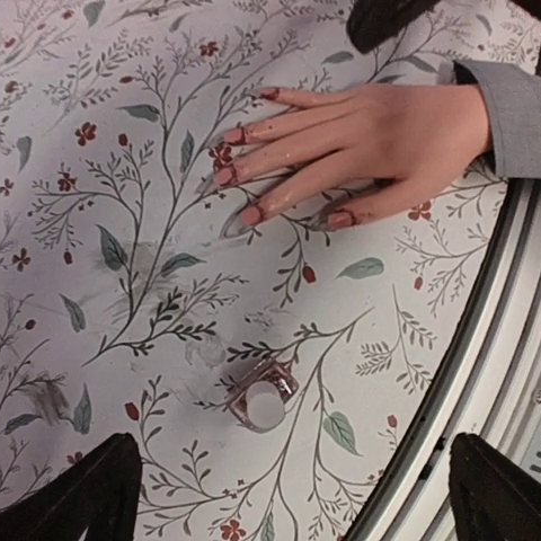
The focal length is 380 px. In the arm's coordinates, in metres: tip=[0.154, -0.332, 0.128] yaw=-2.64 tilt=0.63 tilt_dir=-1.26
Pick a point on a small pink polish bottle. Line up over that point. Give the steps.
Small pink polish bottle: at (260, 395)
Spot straight below the gripper: (276, 415)
Offset right in the image ≈ -0.006 m
Offset up in the image ≈ 0.009 m
Image right, in the arm's axes = (cos(yaw), sin(yaw)) = (cos(-2.64), sin(-2.64)) = (-0.877, -0.481)
Image up, in the arm's axes = (-sin(yaw), cos(yaw)) = (0.481, -0.877)
Move = offset right * image right + offset up * image up = -0.006 * (-0.877, -0.481) + 0.009 * (0.481, -0.877) = (0.010, -0.005) m
Goal = tip + move = (0.154, -0.332) + (0.010, -0.005) = (0.164, -0.337) m
Distance to move = sqrt(0.010^2 + (-0.005)^2) = 0.011 m
Lined up to begin with (within 0.02 m)? 0.011 < 0.02, so yes
